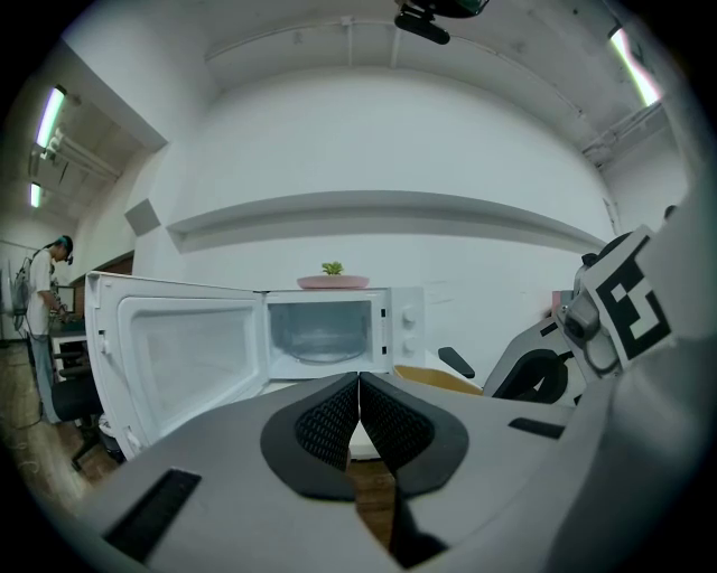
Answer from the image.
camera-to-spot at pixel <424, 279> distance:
86.9 cm.
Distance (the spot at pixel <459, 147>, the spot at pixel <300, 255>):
115.6 cm.
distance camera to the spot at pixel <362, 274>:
86.7 cm.
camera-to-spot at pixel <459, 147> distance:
75.9 cm.
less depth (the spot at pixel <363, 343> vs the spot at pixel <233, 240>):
The spot at pixel <363, 343>.
